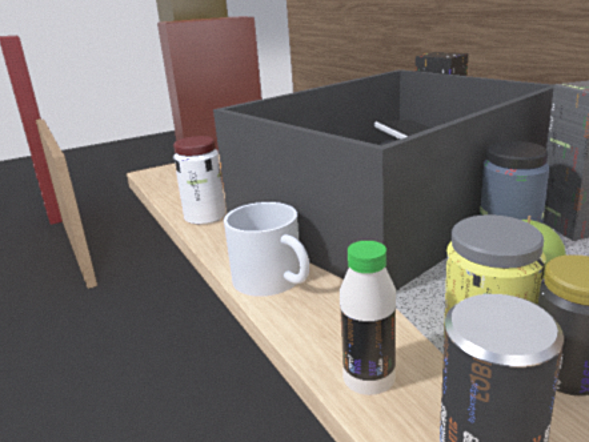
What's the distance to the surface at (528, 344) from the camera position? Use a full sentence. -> The distance from the camera to the surface at (528, 344) comes out to 30.8 cm.
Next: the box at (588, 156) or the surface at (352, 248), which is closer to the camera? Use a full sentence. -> Of the box at (588, 156) and the surface at (352, 248), the camera is closer to the surface at (352, 248).
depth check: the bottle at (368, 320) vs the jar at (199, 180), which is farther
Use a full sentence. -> When the bottle at (368, 320) and the jar at (199, 180) are compared by camera distance, the farther is the jar.
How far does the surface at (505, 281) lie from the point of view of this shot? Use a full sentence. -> The surface at (505, 281) is at a depth of 40.2 cm.
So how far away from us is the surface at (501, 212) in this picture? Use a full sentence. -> The distance between the lens and the surface at (501, 212) is 58.4 cm.
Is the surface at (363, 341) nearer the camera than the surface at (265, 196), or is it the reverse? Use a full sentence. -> Between the surface at (363, 341) and the surface at (265, 196), the one that comes first in depth is the surface at (363, 341).
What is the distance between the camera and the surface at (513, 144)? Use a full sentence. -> The estimated depth of the surface at (513, 144) from the camera is 59.6 cm.
